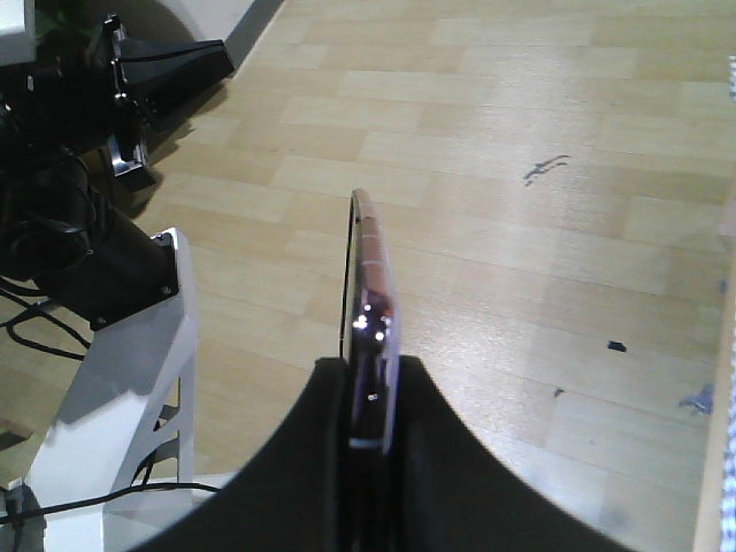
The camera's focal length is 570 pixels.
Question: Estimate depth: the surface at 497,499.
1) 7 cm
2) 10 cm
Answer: 1)

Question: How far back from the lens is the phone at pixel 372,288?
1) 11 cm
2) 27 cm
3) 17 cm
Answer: 1)

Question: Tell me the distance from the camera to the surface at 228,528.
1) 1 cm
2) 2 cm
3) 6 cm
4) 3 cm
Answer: 3)

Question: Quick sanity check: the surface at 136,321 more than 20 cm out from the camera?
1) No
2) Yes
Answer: 2)

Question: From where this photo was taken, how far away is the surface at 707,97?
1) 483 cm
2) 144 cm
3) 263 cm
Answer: 2)

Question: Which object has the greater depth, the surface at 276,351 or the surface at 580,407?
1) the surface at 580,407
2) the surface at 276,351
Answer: 2)

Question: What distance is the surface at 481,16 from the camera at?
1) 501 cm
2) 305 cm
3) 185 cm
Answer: 3)

